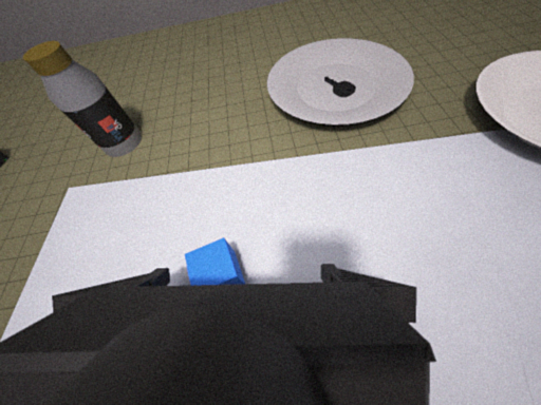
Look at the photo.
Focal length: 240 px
camera depth of the point at (191, 271) (cm): 16.4
the block at (213, 265) range from camera (cm): 16.4
camera depth of the key at (341, 88) (cm): 27.9
distance between the plate at (340, 63) and the key at (341, 88) (cm): 5.5
the plate at (340, 63) distance from viewpoint (cm): 30.9
closer one (the bottle at (84, 99), the point at (14, 31)): bottle at (84, 99)
the point at (101, 45) depth (from camera) (cm): 43.2
camera distance the point at (422, 174) minus the point at (433, 369) (cm): 7.0
